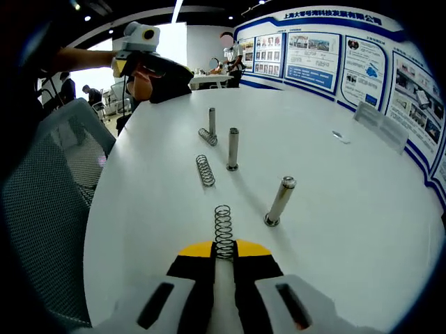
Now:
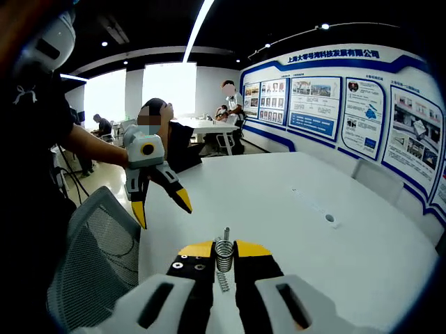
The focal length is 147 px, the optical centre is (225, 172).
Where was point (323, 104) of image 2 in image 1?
[321, 57]
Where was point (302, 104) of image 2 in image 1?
[299, 57]
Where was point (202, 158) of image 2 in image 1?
[192, 91]
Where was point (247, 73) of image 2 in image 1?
[240, 29]
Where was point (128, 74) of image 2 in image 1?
[114, 42]
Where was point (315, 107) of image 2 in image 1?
[313, 60]
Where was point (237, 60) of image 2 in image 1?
[230, 17]
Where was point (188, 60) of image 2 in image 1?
[177, 21]
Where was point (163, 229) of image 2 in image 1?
[140, 137]
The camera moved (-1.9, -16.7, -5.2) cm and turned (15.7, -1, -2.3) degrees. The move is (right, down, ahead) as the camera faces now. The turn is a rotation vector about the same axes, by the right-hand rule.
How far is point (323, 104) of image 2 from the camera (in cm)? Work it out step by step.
Match in image 1: (321, 57)
Lens distortion: too large to triangulate
Depth by eye ≈ 181.9 cm
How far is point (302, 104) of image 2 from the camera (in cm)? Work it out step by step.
Match in image 1: (299, 57)
Lens distortion: too large to triangulate
Depth by eye ≈ 225.9 cm
